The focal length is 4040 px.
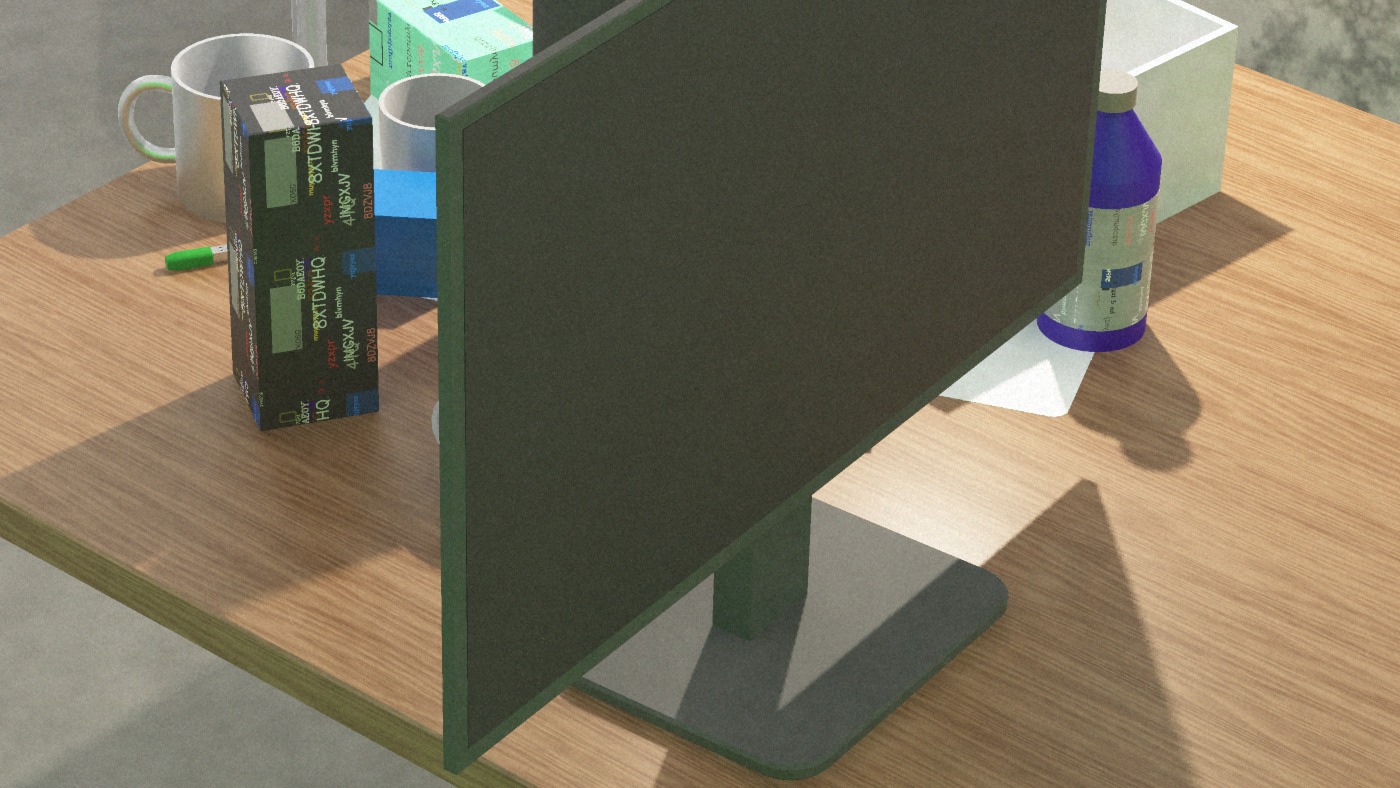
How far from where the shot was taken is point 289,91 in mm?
2301

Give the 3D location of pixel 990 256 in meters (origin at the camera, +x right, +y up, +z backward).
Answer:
(0.161, 0.076, -2.247)

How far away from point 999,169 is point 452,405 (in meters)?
0.487

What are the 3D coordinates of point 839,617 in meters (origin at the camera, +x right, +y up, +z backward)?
(0.076, -0.122, -2.206)

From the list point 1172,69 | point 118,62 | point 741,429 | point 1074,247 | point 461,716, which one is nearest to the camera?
point 461,716

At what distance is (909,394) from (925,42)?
0.722 ft

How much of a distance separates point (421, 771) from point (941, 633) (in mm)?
1381

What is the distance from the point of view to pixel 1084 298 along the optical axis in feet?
8.010

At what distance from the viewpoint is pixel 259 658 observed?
7.221 feet

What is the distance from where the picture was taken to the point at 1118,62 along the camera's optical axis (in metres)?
2.648

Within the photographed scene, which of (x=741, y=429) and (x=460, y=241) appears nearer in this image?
(x=460, y=241)

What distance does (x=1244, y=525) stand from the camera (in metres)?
2.308

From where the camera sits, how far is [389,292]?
8.188 feet

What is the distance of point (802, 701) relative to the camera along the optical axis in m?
2.141

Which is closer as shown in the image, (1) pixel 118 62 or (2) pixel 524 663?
(2) pixel 524 663

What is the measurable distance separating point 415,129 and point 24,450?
34.0 centimetres

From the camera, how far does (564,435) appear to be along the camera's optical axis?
6.335 feet

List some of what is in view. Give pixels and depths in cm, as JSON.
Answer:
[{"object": "bottle", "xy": [1113, 230], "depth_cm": 241.5}, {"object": "monitor", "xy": [734, 350], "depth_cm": 204.1}]
